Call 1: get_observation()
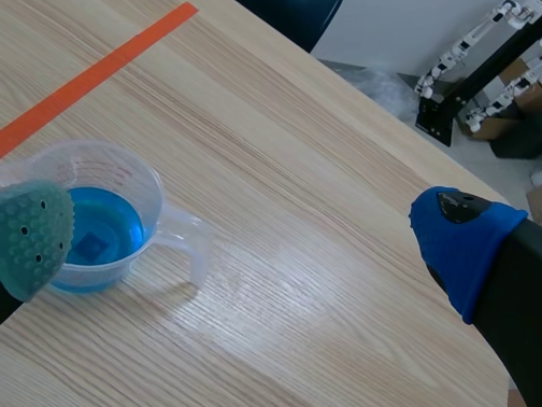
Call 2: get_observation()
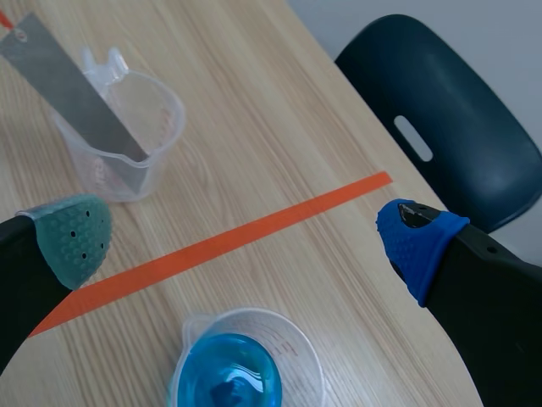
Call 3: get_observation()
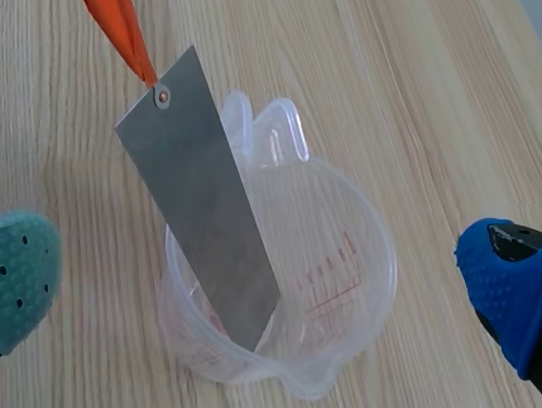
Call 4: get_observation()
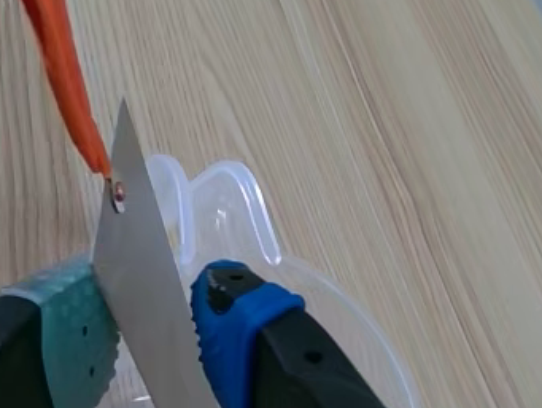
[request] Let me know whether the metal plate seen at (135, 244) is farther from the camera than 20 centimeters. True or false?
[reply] false
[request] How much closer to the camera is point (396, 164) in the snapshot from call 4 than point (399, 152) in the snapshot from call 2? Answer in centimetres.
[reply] 15.4 centimeters
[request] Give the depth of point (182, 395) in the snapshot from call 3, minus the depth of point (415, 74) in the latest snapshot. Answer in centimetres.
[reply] -17.2 centimeters
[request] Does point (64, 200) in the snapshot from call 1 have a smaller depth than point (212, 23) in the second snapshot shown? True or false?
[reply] true
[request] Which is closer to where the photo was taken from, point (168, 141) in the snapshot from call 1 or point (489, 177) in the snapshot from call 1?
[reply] point (168, 141) in the snapshot from call 1
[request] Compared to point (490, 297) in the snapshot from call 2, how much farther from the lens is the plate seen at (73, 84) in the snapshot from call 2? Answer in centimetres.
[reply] 17.5 centimeters
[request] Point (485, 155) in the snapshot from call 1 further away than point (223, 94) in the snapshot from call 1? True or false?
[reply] true
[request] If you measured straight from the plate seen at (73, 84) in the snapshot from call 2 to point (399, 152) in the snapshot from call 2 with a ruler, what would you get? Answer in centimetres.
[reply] 43.2 centimeters
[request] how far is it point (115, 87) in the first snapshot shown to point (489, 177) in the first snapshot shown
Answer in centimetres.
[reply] 199.8 centimeters
